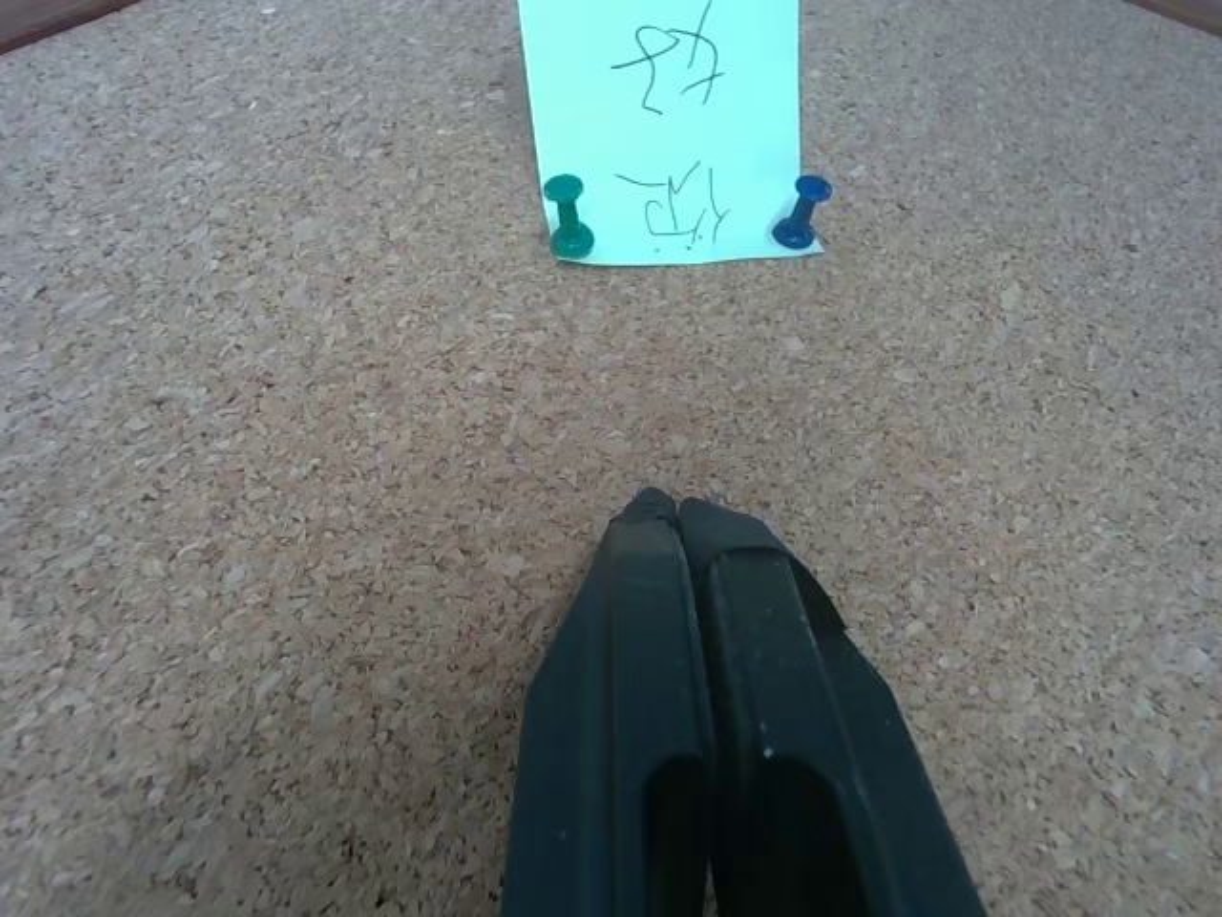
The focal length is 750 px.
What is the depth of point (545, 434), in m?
0.115
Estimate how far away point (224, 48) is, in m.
0.158
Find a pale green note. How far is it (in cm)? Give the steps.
Pixel: (663, 100)
Edge pixels: (535, 139), (799, 115)
Size in the image = √((799 - 535)² + (139 - 115)²) = 265 px
Actual size ≈ 5.1 cm
Distance from the camera = focal length × actual size / size in the image = 750 × 5.1 / 265 = 14.4 cm
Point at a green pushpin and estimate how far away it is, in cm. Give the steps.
Pixel: (569, 239)
Edge pixels: (563, 174), (574, 258)
Size in the image = √((574 - 563)² + (258 - 174)²) = 85 px
Actual size ≈ 1.4 cm
Distance from the camera = focal length × actual size / size in the image = 750 × 1.4 / 85 = 12.4 cm
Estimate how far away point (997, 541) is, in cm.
11.3
